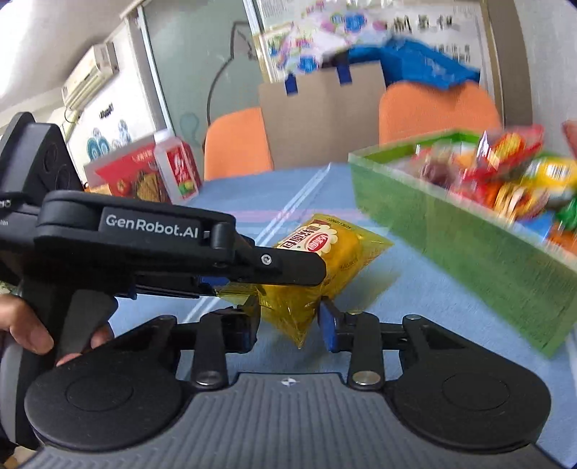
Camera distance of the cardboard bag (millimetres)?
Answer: 780mm
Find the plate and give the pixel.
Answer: No plate in view
